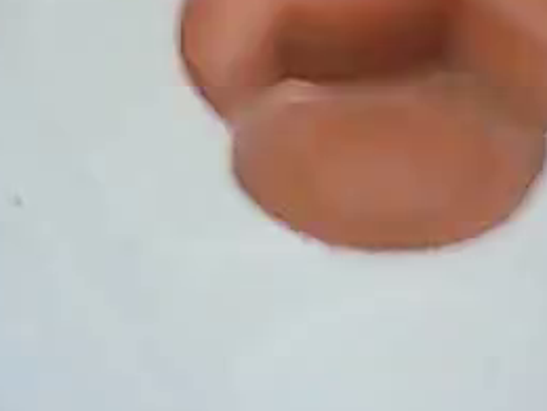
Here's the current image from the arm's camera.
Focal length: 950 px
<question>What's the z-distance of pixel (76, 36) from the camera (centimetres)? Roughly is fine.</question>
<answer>30</answer>
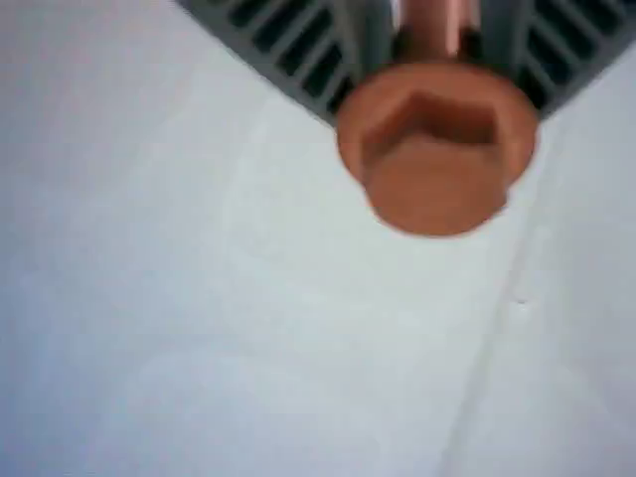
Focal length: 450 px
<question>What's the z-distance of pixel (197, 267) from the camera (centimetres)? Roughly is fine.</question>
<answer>20</answer>
